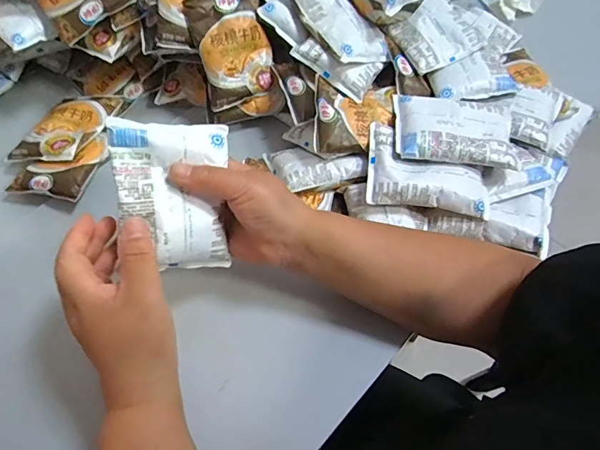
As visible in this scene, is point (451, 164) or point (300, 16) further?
point (300, 16)

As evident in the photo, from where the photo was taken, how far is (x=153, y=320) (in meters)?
0.294

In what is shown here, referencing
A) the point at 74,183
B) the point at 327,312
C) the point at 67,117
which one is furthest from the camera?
the point at 67,117

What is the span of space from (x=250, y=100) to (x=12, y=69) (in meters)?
0.343

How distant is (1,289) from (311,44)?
422 millimetres

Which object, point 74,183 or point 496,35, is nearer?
point 74,183

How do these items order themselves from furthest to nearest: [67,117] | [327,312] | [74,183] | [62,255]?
[67,117]
[74,183]
[327,312]
[62,255]

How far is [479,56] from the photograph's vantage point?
509 mm

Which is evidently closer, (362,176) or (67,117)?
(362,176)

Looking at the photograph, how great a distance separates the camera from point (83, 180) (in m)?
0.480

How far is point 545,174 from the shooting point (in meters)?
0.468

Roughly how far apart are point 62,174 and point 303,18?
330 millimetres

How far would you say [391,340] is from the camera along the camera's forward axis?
40.6cm

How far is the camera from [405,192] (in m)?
0.429

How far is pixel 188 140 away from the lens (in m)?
0.360

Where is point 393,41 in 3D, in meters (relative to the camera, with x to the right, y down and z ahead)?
(0.114, -0.225, 0.520)

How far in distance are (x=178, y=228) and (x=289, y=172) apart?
0.156m

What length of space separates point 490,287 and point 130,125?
325 mm

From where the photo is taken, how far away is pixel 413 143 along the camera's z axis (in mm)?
440

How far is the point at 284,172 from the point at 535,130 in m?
0.284

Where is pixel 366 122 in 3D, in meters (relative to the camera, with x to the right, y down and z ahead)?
(0.073, -0.112, 0.464)

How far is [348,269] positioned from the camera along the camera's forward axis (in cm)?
36.4

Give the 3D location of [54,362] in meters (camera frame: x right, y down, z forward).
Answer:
(-0.226, 0.126, 0.391)
